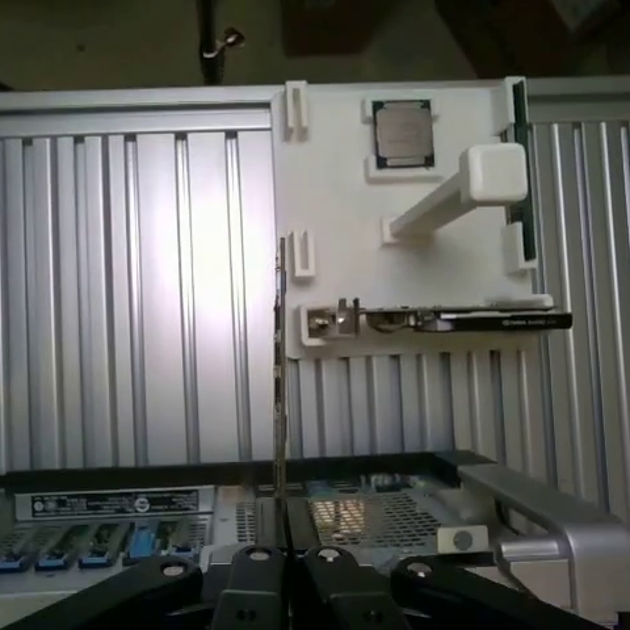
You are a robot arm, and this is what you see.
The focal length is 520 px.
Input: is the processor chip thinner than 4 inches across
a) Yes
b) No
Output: a
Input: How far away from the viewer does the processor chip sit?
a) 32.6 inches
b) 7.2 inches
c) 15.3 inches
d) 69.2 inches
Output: c
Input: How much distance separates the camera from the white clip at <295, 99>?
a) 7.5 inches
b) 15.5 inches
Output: b
